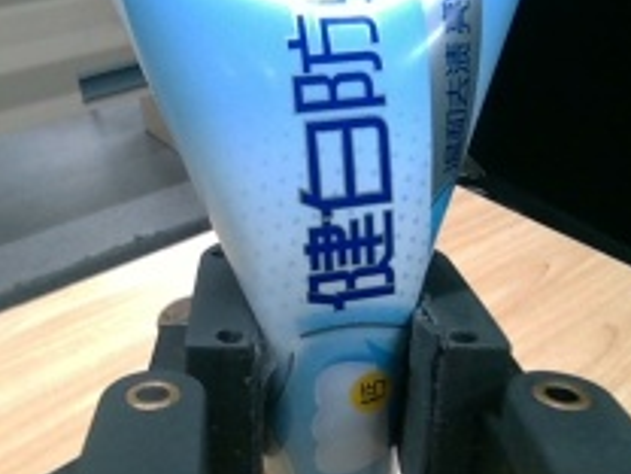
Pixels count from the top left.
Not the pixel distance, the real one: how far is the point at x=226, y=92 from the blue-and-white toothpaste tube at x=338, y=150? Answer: 0.6 in
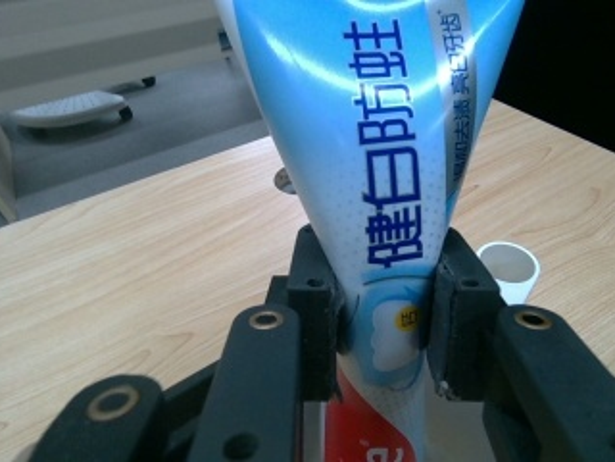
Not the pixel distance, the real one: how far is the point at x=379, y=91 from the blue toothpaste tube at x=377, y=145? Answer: 0.4 in
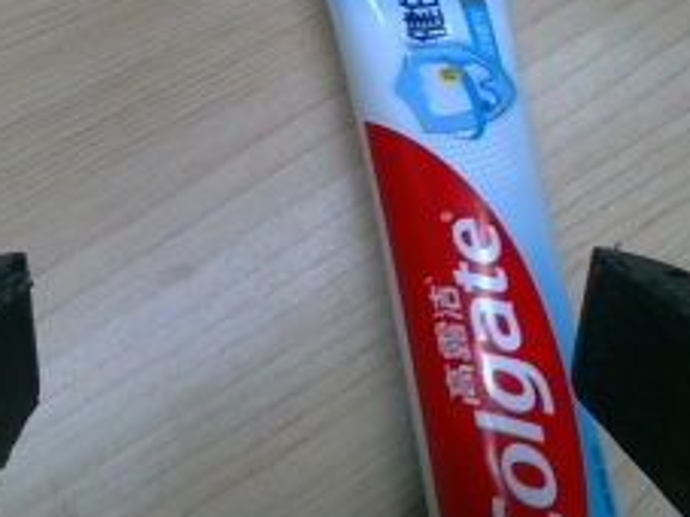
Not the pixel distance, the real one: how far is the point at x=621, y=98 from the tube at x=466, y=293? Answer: 3.5 in
